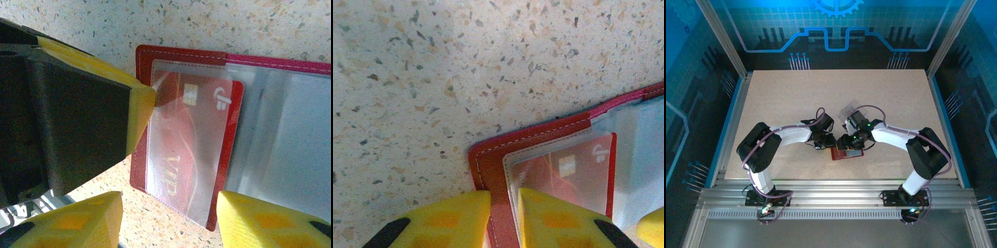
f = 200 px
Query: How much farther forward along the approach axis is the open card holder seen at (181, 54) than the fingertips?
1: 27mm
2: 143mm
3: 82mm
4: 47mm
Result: 4
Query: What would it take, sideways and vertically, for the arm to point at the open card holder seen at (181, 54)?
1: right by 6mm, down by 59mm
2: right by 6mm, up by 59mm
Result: 2
